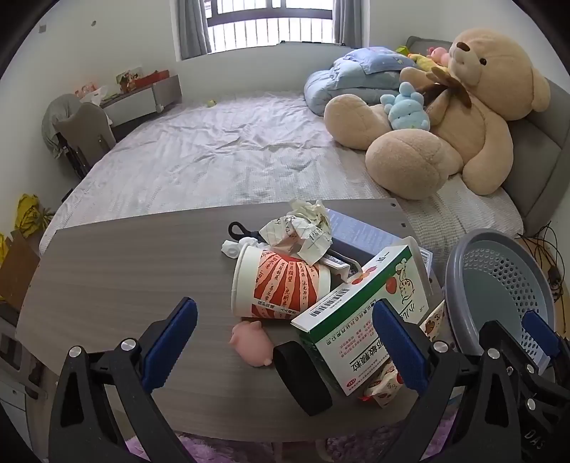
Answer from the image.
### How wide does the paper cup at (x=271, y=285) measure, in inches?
approx. 2.8 inches

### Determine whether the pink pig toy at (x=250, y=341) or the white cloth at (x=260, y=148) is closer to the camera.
the pink pig toy

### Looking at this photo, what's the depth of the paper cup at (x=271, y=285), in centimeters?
approx. 17.4 centimeters

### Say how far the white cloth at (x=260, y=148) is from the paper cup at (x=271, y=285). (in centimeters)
approx. 61.1 centimeters

